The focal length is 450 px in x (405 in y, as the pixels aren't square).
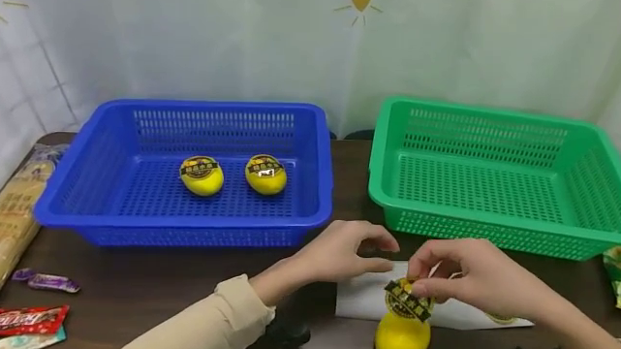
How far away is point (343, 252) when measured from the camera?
1.647 feet

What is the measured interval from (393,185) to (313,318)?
27.2 centimetres

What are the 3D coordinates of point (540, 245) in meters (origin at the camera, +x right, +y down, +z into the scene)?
(0.302, 0.103, 0.592)

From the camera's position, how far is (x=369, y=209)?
71.9 cm

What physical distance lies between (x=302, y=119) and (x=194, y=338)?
0.40 m

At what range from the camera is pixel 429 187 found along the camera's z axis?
2.373 feet

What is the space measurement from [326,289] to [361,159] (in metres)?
0.27

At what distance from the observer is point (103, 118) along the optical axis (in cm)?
65.8

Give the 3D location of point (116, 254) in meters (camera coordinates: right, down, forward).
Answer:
(-0.269, 0.123, 0.637)

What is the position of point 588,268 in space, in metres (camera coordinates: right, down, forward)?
(0.396, 0.149, 0.642)

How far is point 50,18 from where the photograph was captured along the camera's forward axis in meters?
0.67

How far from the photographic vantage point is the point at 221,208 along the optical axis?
0.67 m

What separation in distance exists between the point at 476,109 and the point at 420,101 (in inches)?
3.65

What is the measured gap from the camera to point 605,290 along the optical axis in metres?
0.62

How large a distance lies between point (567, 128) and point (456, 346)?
416mm

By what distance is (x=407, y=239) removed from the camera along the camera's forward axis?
0.65m

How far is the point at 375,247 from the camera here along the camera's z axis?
0.59 meters

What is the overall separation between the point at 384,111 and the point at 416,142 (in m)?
0.12
